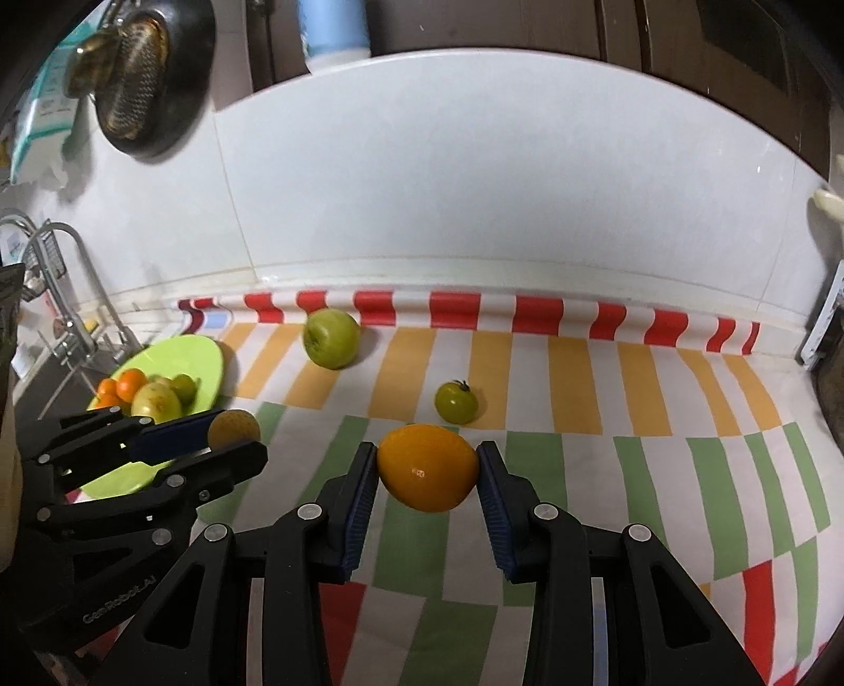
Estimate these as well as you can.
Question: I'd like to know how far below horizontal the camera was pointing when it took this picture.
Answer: about 39°

